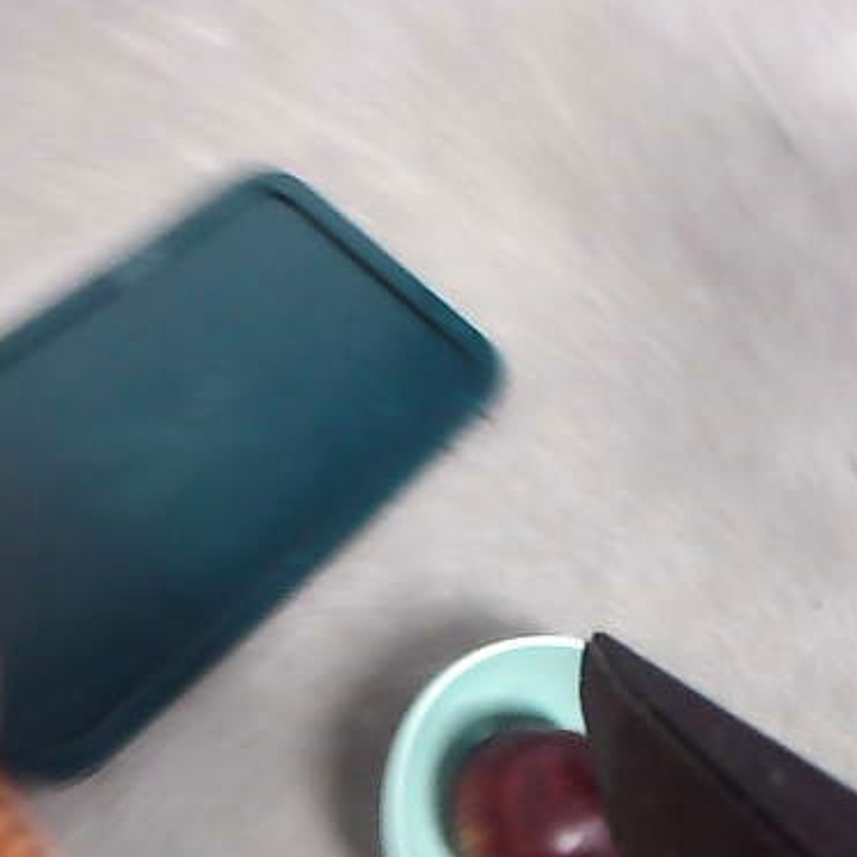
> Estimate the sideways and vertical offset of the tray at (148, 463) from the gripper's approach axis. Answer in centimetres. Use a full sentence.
In gripper coordinates, pointing the fingers straight at the tray at (148, 463) calls for a shift of 6.0 cm left and 9.5 cm down.
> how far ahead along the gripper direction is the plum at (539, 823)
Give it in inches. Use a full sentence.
Along the tool axis, the plum at (539, 823) sits beyond the tool tip by 6.0 in.
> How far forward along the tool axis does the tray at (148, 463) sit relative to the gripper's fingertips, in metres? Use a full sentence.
For the fingertips to be even with the tray at (148, 463), the arm must advance 0.286 m.
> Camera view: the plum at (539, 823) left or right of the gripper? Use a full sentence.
The plum at (539, 823) is positioned to the gripper's right.
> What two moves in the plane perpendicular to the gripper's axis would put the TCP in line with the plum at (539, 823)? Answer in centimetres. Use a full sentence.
The sideways and vertical offset from the gripper's axis to the plum at (539, 823) is 7.4 cm right and 15.8 cm down.
